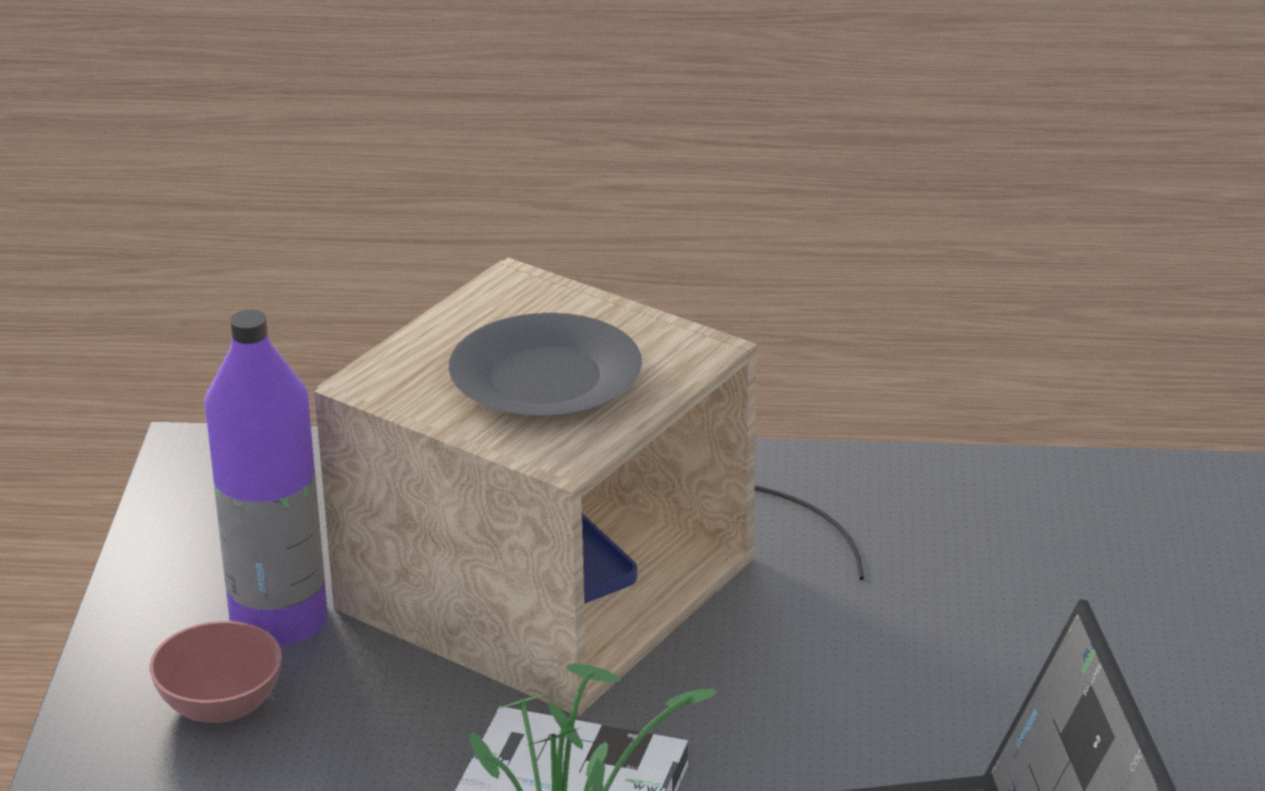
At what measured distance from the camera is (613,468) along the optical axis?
230.5 centimetres

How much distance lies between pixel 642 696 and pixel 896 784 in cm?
24.6

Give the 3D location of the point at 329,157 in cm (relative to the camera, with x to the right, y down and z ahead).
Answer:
(-55.5, -43.5, 513.0)

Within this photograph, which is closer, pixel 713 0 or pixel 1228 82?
pixel 1228 82

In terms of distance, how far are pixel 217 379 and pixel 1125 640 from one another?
82.2 cm

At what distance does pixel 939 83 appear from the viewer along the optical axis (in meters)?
5.35

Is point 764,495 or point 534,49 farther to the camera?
point 534,49

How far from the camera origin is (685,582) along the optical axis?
2523 mm

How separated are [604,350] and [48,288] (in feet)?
8.26

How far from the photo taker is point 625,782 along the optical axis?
227.1cm

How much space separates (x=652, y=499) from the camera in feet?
8.52

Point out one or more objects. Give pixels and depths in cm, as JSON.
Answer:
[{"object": "plate", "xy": [545, 364], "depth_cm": 241.8}, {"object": "bottle", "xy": [266, 487], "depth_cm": 238.3}]

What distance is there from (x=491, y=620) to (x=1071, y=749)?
52.0cm

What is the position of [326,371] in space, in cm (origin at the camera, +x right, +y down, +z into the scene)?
(-49.3, -3.9, 451.2)

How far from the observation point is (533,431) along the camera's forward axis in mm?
2337

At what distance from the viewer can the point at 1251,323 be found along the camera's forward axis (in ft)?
15.08

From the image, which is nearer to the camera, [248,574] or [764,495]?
[248,574]

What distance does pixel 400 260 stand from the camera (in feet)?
15.78
